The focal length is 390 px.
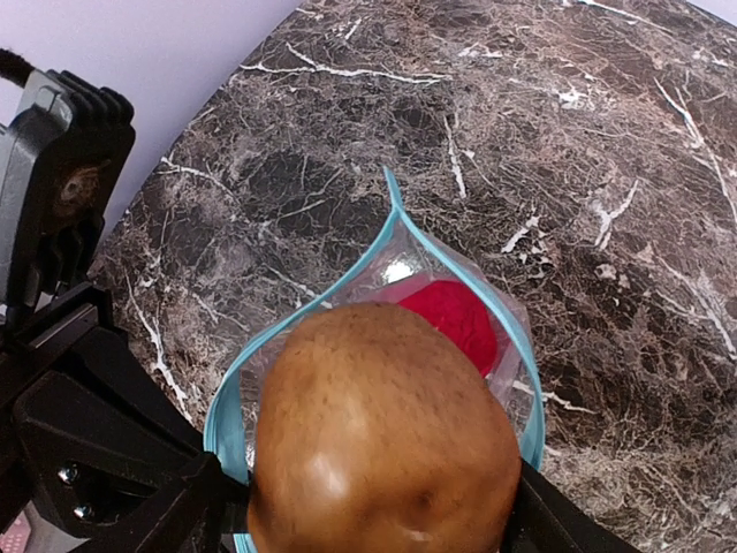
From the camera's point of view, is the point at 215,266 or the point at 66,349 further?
the point at 215,266

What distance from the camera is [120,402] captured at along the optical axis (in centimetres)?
9.8

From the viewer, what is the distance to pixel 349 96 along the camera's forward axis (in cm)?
37.1

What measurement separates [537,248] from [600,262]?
4.9 cm

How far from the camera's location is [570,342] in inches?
9.41

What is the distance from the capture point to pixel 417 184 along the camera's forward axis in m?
0.314

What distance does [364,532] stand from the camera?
0.066m

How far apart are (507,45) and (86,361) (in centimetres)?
41.1

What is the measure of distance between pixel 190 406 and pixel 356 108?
0.324 metres

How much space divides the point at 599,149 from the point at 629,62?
0.387 feet

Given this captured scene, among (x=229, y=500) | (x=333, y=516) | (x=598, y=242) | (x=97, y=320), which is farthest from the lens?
(x=598, y=242)

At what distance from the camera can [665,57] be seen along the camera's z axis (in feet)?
0.858

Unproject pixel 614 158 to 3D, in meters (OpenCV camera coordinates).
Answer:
(0.205, -0.095, 0.260)

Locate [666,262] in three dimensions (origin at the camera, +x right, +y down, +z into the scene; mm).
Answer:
(223, -11, 226)

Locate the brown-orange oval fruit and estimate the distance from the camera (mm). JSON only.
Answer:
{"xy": [380, 438], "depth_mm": 69}

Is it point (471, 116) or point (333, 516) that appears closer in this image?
point (333, 516)

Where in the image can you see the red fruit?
(455, 317)

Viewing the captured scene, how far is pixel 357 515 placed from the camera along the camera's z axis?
66mm

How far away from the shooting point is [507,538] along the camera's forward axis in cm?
7.9
